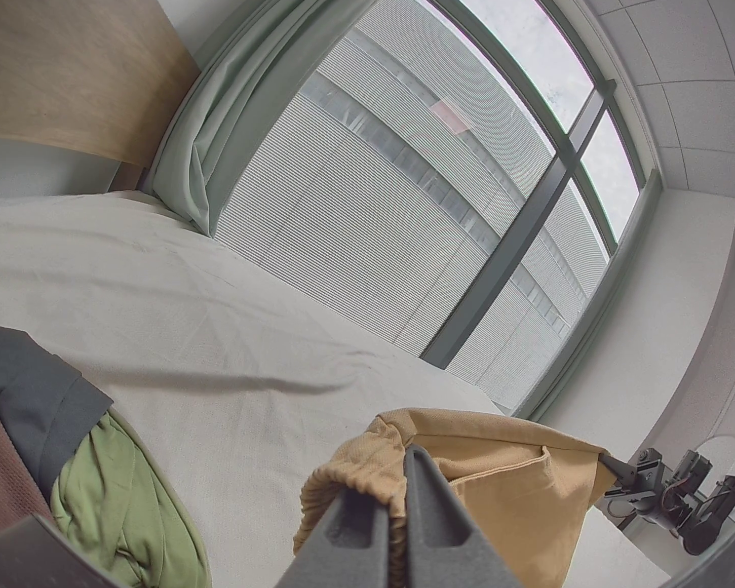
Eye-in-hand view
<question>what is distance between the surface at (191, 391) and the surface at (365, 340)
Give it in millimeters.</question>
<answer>About 744 millimeters</answer>
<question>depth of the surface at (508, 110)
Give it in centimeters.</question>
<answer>About 117.4 centimeters</answer>
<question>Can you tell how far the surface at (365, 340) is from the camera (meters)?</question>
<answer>About 0.981 meters</answer>
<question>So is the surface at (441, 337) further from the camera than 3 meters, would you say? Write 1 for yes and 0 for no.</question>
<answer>0</answer>
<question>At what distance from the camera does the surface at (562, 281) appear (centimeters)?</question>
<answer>About 153.0 centimeters</answer>
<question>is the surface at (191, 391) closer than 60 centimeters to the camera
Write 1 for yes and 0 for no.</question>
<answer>1</answer>
